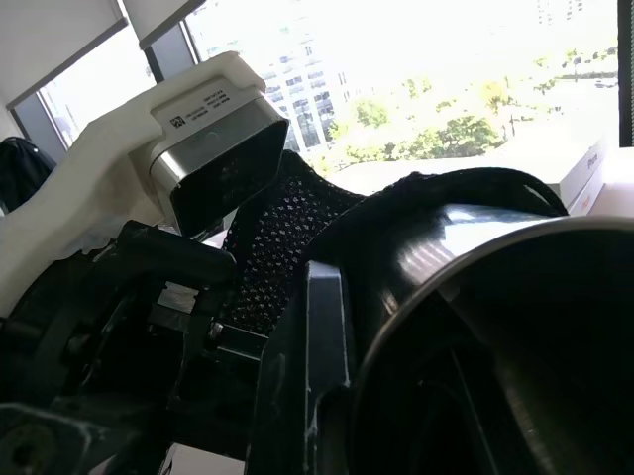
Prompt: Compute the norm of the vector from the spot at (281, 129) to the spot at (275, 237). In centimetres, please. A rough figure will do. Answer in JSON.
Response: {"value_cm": 5}

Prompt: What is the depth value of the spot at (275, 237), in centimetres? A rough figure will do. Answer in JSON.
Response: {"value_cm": 14}

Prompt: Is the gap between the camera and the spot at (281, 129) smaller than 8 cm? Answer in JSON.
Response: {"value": false}

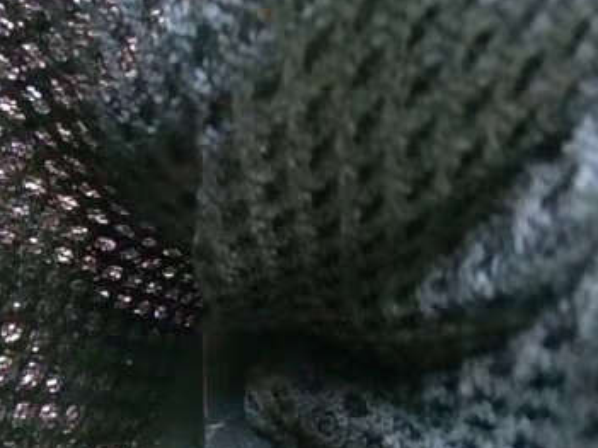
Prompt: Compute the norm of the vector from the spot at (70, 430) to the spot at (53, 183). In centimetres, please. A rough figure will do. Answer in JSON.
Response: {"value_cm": 3}

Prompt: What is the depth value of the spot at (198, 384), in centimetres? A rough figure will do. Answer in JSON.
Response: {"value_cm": 7}

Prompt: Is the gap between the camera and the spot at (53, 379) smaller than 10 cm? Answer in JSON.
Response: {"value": true}

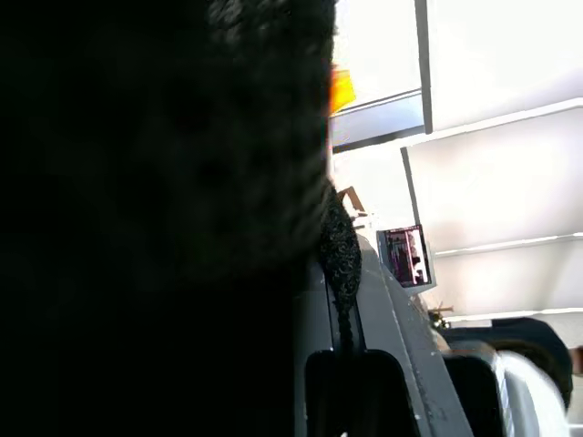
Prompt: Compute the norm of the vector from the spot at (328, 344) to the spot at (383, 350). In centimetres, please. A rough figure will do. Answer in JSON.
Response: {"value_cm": 1}

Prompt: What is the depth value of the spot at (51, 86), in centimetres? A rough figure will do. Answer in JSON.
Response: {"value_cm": 5}

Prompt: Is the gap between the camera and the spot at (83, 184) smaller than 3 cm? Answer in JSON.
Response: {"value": false}

